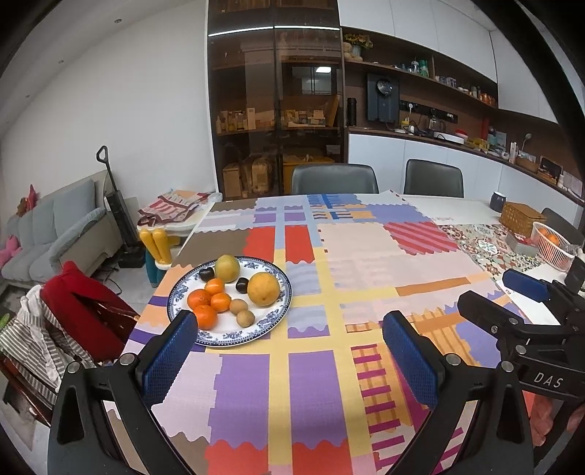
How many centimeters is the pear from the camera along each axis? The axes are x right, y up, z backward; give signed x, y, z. (-11.4, -3.7, -39.8)
